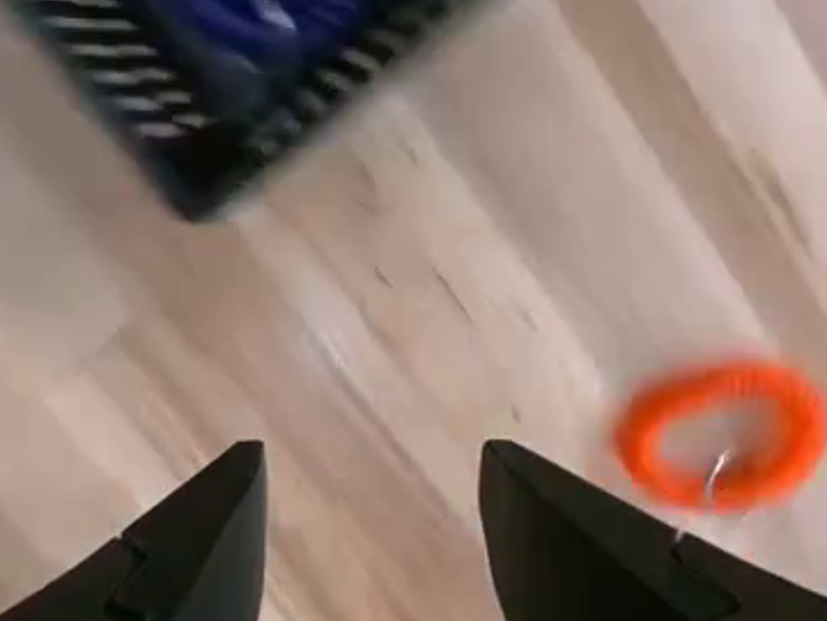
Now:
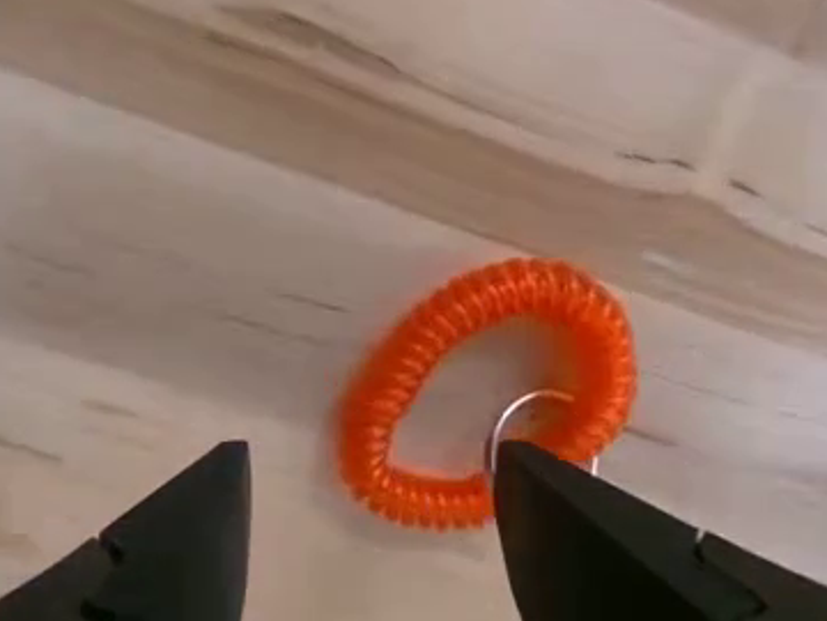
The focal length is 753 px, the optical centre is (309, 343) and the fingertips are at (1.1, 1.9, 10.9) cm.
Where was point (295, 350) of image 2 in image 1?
[640, 341]
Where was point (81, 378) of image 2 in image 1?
[520, 280]
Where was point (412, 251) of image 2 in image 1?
[741, 334]
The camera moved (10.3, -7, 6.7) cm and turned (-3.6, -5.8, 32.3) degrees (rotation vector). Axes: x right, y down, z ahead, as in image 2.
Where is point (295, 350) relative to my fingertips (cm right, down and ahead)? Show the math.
In image 1: (640, 341)
Lens distortion: small
Without the rotation = (640, 341) rotated by (3.6, 5.8, -32.3) degrees = (665, 86)
Parallax in x = 665 - 295 = 370 px
Pixels from centre = 665 - 309 = 356 px
Depth = (focal length · move right - pixels from centre · move ahead) / parallax = (753 · 10.3 - 356 · 6.7) / 370 = (7755.9 - 2385.2) / 370 = 5370.7 / 370 = 14.5 cm
Right of the camera = (x - centre x) · depth / focal length = (295 - 309) · 14.5 / 753 = -0.3 cm
Down from the camera = (y - centre y) · depth / focal length = (350 - 343) · 14.5 / 753 = 0.1 cm
Offset = (right, down, depth) - fingertips = (-0.3, 0.1, 14.5) - (1.1, 1.9, 10.9) = (-1.4, -1.8, 3.6) cm
Would the fingertips close on that exact spot? no
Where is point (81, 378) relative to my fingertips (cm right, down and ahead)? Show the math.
In image 1: (520, 280)
Lens distortion: small
Without the rotation = (520, 280) rotated by (3.6, 5.8, -32.3) degrees = (520, 102)
Parallax in x = 520 - 81 = 439 px
Pixels from centre = 520 - 309 = 211 px
Depth = (focal length · move right - pixels from centre · move ahead) / parallax = (753 · 10.3 - 211 · 6.7) / 439 = (7755.9 - 1413.7) / 439 = 6342.2 / 439 = 14.4 cm
Right of the camera = (x - centre x) · depth / focal length = (81 - 309) · 14.4 / 753 = -4.4 cm
Down from the camera = (y - centre y) · depth / focal length = (378 - 343) · 14.4 / 753 = 0.7 cm
Offset = (right, down, depth) - fingertips = (-4.4, 0.7, 14.4) - (1.1, 1.9, 10.9) = (-5.5, -1.2, 3.5) cm
Would the fingertips close on that exact spot? no
